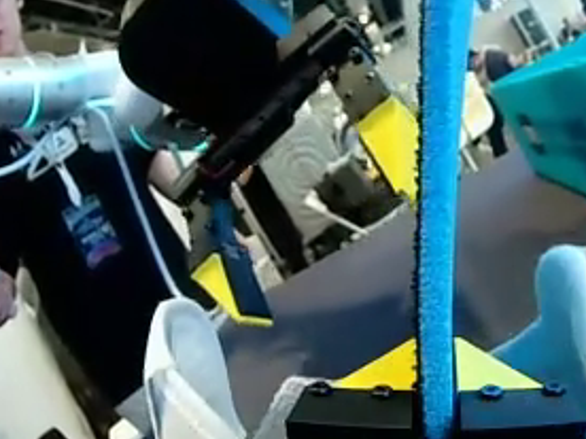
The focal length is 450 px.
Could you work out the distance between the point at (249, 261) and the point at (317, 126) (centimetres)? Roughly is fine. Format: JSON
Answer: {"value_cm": 315}
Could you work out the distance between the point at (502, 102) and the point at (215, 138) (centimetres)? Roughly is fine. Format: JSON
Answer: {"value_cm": 43}
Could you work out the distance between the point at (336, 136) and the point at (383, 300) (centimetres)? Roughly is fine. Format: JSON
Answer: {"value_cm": 288}
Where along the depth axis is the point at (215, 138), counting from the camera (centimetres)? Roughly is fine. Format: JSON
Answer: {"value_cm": 25}
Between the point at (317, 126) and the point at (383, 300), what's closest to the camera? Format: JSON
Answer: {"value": "point at (383, 300)"}
